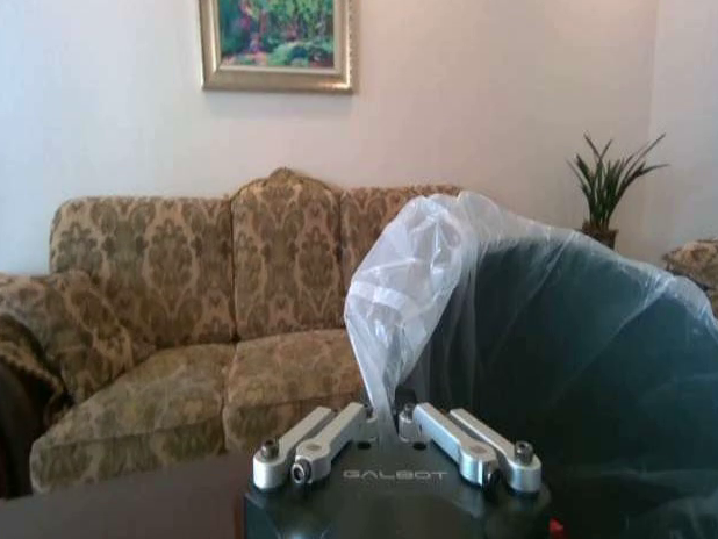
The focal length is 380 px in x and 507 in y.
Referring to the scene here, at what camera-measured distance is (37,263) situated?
1.848 m

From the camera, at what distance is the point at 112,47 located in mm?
1844

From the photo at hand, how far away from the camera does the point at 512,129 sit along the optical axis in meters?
2.418

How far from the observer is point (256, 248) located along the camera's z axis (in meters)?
1.807

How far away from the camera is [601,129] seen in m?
2.590

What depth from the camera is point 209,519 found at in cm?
69.8

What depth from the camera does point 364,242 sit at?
188.0 cm

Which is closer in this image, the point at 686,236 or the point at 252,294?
the point at 252,294

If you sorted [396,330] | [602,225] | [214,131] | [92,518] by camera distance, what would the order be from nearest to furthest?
[396,330]
[92,518]
[214,131]
[602,225]

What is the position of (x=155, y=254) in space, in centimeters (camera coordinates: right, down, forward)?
(-90.9, -4.9, 168.2)

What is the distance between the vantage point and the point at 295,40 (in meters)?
2.042

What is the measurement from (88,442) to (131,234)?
77.9 cm

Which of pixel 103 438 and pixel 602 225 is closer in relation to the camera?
pixel 103 438

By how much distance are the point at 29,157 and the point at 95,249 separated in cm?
58.1

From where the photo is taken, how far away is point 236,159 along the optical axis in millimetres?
2040

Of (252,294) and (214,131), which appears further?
(214,131)

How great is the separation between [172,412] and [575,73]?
275.9 cm

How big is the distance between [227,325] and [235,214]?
401mm

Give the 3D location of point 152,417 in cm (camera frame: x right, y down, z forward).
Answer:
(-63.8, 34.3, 116.3)

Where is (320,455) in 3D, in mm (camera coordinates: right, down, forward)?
(-15, 53, 143)

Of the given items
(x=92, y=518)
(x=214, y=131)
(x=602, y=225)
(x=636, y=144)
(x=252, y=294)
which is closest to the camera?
(x=92, y=518)

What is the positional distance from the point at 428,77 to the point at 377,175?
54.3cm

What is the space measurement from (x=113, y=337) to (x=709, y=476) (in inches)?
64.57
